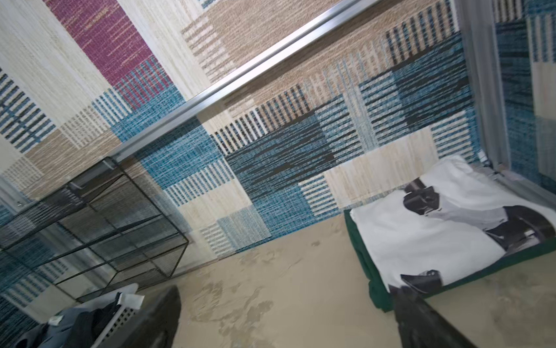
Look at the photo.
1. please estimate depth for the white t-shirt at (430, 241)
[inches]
approx. 12.6 in
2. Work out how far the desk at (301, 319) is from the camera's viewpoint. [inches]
approx. 15.2 in
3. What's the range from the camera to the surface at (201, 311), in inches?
approx. 21.2 in
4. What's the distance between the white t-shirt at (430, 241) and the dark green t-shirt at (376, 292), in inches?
approx. 4.3 in
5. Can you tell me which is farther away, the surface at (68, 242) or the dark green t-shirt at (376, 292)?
the surface at (68, 242)
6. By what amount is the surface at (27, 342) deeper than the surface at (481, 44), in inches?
approx. 6.0 in
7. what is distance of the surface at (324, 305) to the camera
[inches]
approx. 15.1 in
